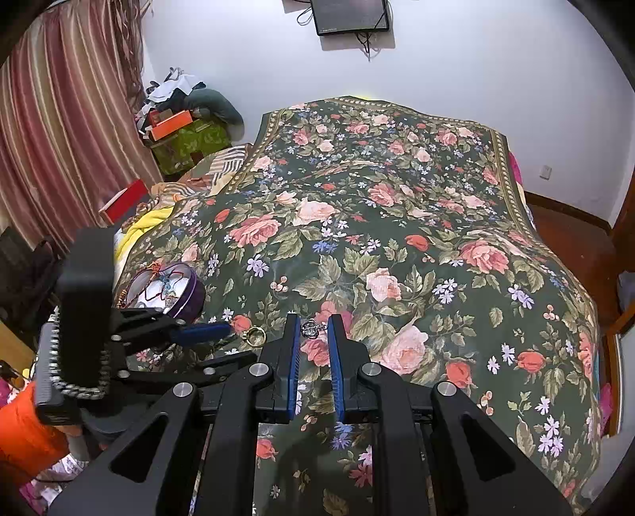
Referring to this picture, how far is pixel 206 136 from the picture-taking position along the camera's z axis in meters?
1.451

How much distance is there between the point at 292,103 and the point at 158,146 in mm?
989

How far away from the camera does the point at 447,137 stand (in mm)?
531

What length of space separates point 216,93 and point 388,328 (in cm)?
177.7

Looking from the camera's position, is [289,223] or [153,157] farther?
[153,157]

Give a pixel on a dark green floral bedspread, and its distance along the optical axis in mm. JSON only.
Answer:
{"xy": [397, 223], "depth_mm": 271}

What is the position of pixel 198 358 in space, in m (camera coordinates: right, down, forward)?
(-0.108, 0.093, 0.209)

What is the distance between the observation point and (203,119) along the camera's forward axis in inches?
54.17

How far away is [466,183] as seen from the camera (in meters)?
0.476

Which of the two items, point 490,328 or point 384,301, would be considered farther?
point 384,301

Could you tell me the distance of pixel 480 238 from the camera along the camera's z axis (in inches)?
8.60

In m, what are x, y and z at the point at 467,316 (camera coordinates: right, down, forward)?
(0.112, 0.038, 0.145)

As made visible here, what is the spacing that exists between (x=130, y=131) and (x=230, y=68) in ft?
2.852

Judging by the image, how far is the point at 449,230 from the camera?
0.900 feet

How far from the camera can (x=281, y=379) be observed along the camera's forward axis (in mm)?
76

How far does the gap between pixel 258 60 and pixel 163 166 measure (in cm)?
103.4

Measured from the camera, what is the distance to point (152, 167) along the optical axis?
1501mm

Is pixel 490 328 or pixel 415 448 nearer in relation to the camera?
pixel 415 448
